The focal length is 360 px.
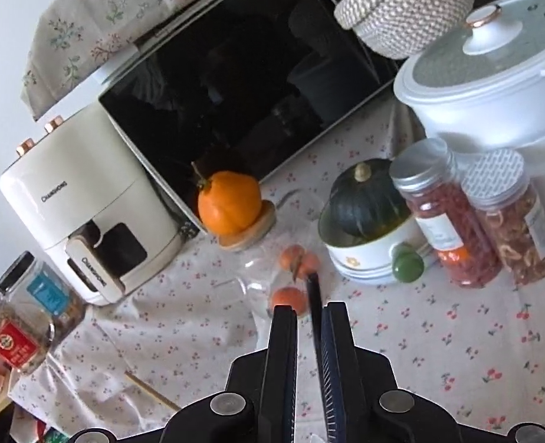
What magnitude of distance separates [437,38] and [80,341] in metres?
0.72

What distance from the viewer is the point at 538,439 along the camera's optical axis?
6.0 cm

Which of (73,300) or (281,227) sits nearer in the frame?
(281,227)

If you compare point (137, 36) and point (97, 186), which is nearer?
point (137, 36)

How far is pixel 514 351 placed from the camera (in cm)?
32.2

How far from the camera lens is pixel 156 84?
0.56m

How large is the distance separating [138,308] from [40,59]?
42.6 centimetres

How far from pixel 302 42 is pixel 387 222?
0.30m

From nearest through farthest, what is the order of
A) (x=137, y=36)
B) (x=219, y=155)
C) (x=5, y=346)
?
(x=137, y=36) < (x=219, y=155) < (x=5, y=346)

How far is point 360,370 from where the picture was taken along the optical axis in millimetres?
90

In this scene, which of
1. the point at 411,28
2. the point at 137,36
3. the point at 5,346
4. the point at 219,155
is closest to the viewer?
the point at 411,28

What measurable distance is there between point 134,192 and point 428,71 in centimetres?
49.3

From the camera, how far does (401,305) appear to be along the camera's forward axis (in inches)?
17.82

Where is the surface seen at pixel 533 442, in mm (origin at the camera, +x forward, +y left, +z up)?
(59, -45, -40)

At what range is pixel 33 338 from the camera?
0.70 meters

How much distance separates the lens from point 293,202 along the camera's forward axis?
581mm

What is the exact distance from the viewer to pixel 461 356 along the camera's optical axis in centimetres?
35.5

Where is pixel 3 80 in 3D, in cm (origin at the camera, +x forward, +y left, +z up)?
(78.0, 59.3, 29.4)

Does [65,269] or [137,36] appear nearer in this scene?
[137,36]

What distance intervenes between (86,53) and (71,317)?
1.541 ft

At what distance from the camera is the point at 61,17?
47.8 cm

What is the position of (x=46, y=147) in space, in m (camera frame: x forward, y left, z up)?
(0.612, 0.356, 0.110)

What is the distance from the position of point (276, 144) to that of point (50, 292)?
48.1 centimetres
